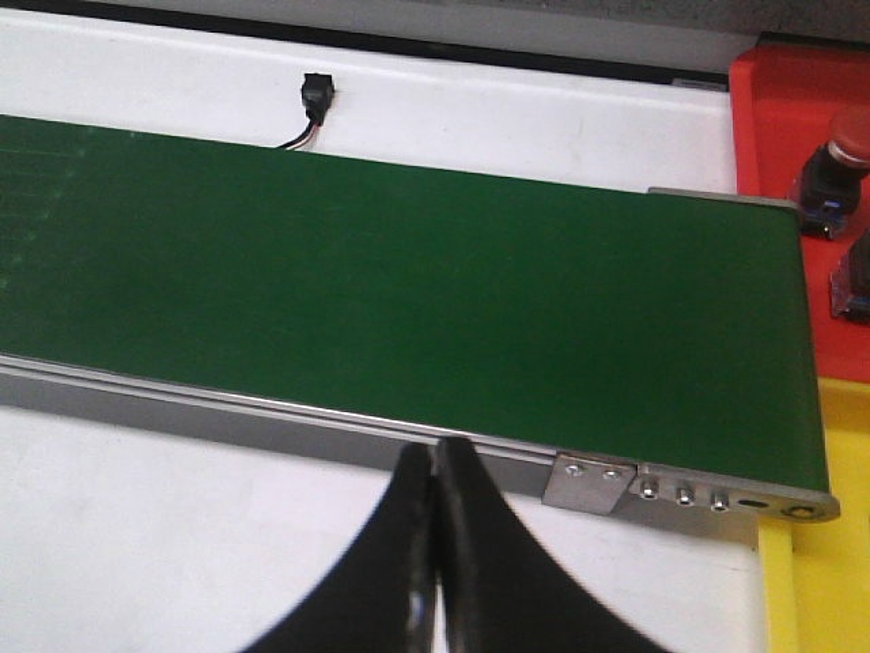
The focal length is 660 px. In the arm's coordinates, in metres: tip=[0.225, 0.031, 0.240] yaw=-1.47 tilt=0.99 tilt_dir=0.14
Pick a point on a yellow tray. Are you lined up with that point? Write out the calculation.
Yellow tray: pixel (817, 563)
Spot straight below the gripper: below the image
Error right in the image ≈ 0.164 m
Error up in the image ≈ 0.043 m
Image right, in the arm's axes = (cos(yaw), sin(yaw)) = (cos(-1.47), sin(-1.47)) = (0.101, -0.995)
Image up, in the arm's axes = (-sin(yaw), cos(yaw)) = (0.995, 0.101)
Move = error right × image right + error up × image up = 0.164 × (0.101, -0.995) + 0.043 × (0.995, 0.101) = (0.059, -0.159) m
New position = tip + move = (0.225, 0.031) + (0.059, -0.159) = (0.284, -0.128) m
Distance to move = √(0.059² + (-0.159)²) = 0.170 m
Lined up (within 0.02 m)? 0.170 ≥ 0.02, so no
